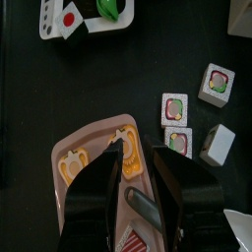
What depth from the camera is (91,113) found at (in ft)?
0.90

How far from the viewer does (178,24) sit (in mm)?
277

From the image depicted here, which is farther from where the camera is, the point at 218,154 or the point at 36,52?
the point at 36,52

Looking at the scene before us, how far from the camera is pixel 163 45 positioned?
0.901ft

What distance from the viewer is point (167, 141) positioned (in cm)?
22.7

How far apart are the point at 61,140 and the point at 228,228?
254mm

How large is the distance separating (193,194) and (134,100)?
0.672 feet

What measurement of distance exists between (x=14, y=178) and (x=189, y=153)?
29.9cm

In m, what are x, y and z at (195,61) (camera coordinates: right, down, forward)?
(0.116, -0.081, 0.261)

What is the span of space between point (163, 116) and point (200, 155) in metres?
0.07

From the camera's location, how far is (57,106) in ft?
0.94

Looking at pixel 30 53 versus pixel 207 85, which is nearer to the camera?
pixel 207 85

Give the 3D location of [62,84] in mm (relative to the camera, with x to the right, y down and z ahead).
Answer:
(-123, -58, 294)

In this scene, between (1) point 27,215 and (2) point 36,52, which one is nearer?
(1) point 27,215

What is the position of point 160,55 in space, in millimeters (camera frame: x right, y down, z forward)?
(60, -92, 273)

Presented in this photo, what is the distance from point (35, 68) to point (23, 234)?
9.01 inches

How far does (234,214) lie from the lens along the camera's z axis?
0.20 metres

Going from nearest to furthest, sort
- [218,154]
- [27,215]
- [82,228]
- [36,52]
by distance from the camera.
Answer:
1. [82,228]
2. [218,154]
3. [27,215]
4. [36,52]

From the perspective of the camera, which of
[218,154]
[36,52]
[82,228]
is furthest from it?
[36,52]

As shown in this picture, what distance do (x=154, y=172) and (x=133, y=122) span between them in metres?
0.14

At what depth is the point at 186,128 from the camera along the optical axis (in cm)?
22.5

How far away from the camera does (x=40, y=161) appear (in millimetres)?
273

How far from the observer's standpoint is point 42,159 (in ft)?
0.90
